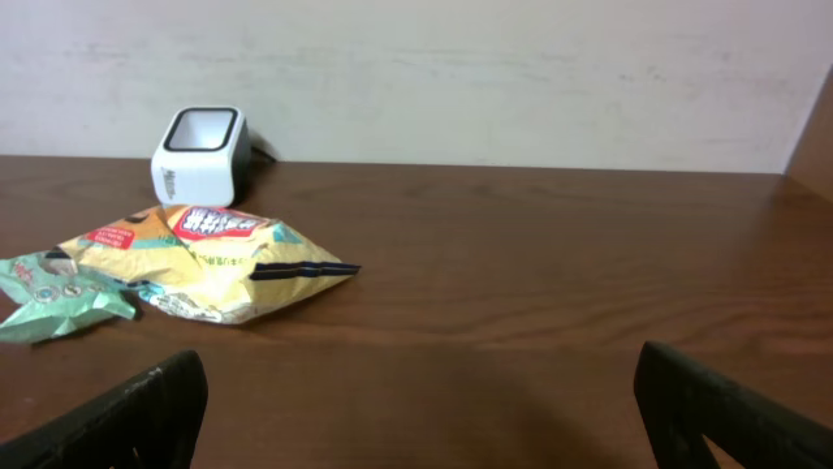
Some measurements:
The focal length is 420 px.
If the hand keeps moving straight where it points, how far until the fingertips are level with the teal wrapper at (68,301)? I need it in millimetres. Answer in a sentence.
The teal wrapper at (68,301) lies ahead of the gripper tips, along the gripper axis, by 189 millimetres.
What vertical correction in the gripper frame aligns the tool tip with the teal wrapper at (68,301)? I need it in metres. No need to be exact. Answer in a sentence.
The up/down move of the end effector in its own frame that lines it up with the teal wrapper at (68,301) is 0.11 metres down.
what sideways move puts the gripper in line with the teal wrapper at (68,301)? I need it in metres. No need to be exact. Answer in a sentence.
The left-right offset of the teal wrapper at (68,301) with respect to the end effector is 0.26 metres to the left.
